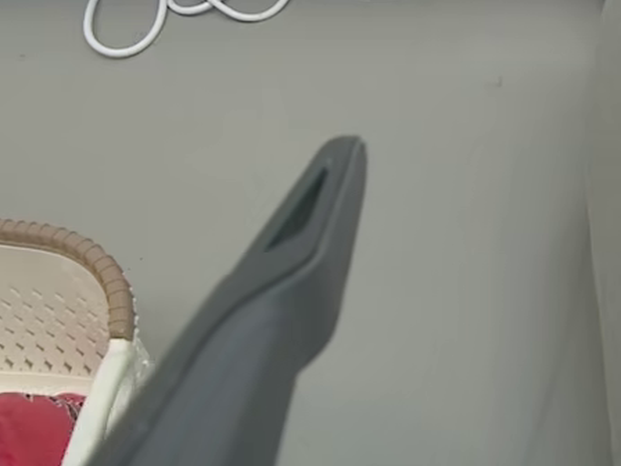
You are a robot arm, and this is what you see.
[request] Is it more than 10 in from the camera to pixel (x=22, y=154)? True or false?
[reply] true
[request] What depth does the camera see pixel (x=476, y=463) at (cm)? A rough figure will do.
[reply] about 43 cm
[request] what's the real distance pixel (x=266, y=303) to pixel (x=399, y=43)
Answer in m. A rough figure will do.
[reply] about 0.58 m
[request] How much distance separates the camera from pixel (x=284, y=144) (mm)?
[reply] about 584 mm
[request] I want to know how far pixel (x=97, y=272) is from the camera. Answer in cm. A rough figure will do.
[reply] about 36 cm
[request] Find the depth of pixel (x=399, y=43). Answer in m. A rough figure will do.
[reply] about 0.63 m
